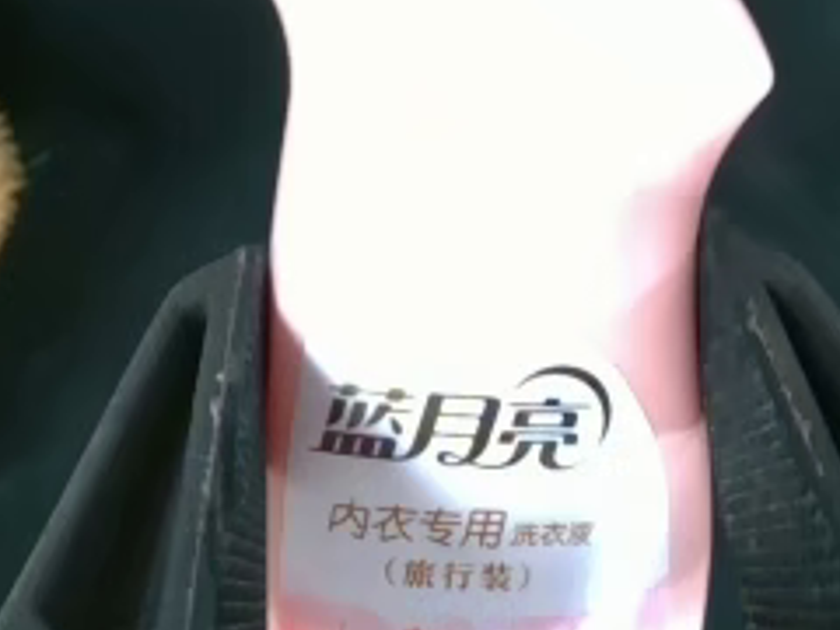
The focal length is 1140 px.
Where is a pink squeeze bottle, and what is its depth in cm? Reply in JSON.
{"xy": [526, 47], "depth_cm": 10.2}
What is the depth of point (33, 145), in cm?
24.5
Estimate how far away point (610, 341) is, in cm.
10.9
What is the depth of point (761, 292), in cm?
10.7
